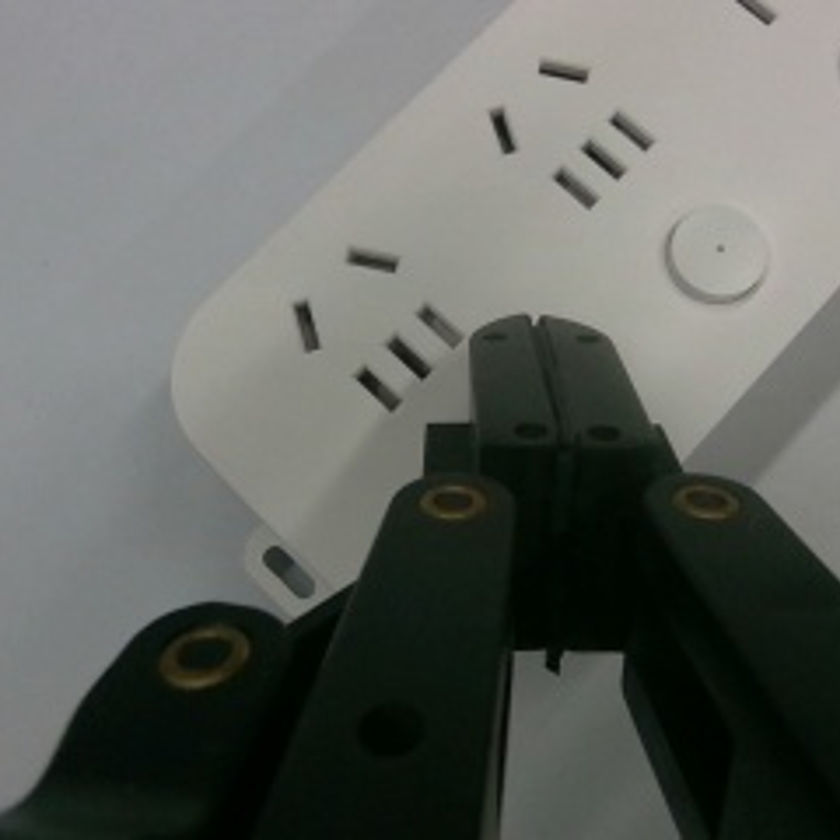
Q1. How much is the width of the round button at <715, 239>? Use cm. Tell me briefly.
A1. It's about 1.5 cm across.

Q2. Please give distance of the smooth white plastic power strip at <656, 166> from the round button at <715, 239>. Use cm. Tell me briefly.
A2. roughly 1.5 cm

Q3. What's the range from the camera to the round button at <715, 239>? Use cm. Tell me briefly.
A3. 11.2 cm from the camera.

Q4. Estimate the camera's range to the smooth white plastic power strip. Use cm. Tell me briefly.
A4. The camera is 11.5 cm from the smooth white plastic power strip.

